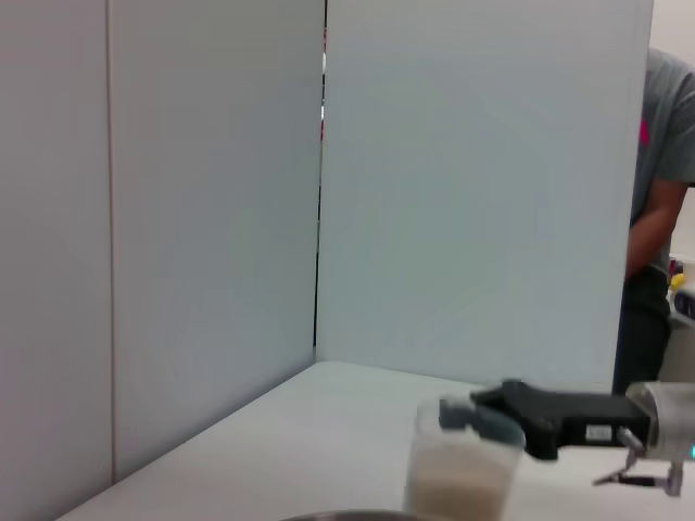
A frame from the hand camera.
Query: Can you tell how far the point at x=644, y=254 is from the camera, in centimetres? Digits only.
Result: 144.0
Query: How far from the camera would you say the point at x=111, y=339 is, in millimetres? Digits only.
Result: 576
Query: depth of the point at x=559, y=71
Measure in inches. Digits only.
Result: 30.9
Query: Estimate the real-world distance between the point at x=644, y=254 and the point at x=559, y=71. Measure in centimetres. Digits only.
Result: 79.6
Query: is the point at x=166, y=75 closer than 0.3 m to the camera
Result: No
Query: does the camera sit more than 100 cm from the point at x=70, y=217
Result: No
